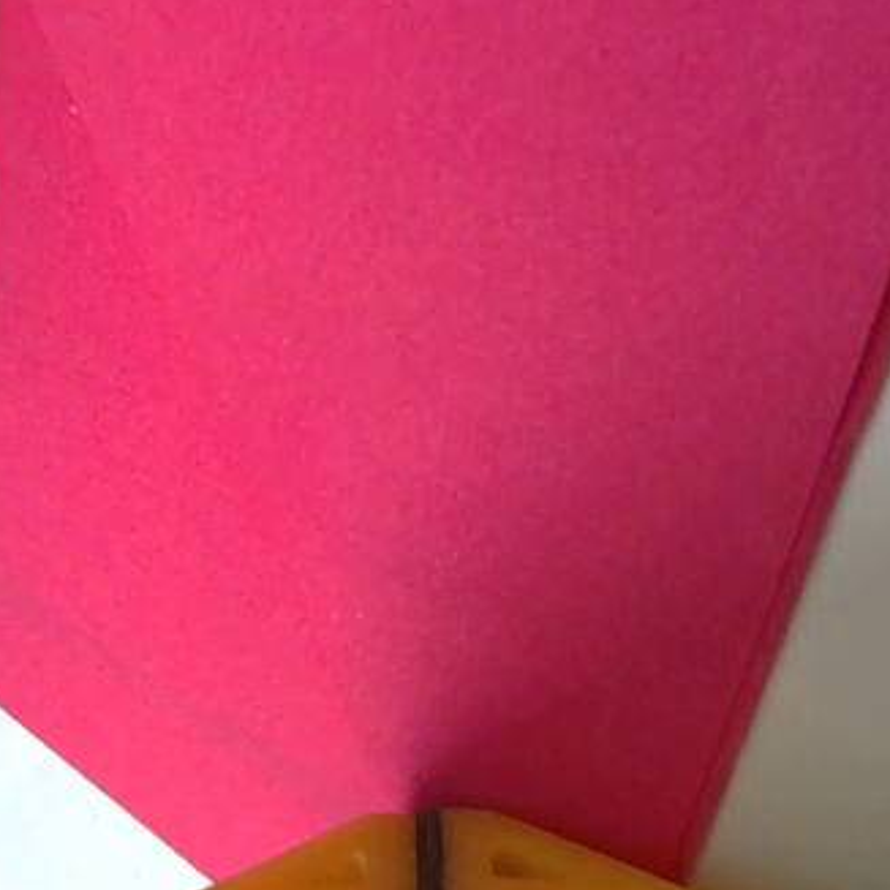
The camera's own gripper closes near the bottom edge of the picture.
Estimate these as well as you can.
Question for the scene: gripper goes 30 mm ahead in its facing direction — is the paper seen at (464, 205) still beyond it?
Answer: no
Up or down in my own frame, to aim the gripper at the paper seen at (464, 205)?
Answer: up
